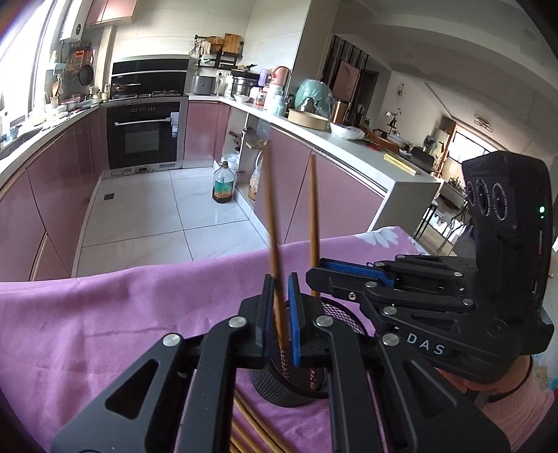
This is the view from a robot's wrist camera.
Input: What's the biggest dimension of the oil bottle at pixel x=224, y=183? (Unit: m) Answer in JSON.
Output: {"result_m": 0.345}
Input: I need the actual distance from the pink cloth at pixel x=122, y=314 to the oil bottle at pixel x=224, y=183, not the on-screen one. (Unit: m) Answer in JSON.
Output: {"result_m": 1.508}
